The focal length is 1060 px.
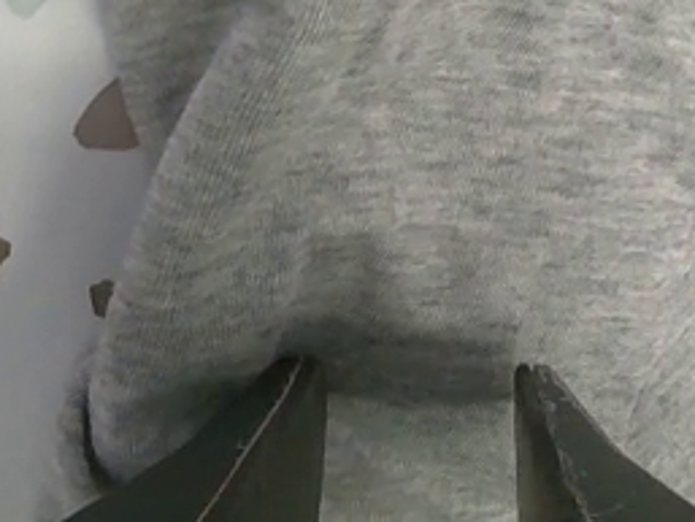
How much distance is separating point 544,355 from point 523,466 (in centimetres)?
2.8

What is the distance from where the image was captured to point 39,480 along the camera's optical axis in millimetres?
145

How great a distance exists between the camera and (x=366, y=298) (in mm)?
138

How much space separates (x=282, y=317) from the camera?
0.134 m

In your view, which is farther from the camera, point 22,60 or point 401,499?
point 401,499

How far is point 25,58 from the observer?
12.5 centimetres

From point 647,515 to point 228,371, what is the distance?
2.40 inches

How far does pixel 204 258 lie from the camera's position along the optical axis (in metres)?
0.124

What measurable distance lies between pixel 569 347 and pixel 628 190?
0.024 meters

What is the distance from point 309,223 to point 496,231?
0.027 m

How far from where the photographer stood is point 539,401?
121mm

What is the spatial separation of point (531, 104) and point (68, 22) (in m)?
0.059

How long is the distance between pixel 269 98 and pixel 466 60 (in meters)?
0.030

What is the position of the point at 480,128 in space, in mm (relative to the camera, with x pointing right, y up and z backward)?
(18, 17, -137)

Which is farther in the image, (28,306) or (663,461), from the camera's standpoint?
(663,461)

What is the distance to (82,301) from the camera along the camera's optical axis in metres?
0.138

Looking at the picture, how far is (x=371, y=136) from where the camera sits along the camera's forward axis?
129 mm

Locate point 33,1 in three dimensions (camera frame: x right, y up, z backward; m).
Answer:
(-0.035, 0.030, -0.123)

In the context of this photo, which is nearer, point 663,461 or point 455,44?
point 455,44

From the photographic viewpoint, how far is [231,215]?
0.122 meters

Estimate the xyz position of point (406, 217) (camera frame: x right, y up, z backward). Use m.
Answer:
(0.008, 0.006, -0.135)
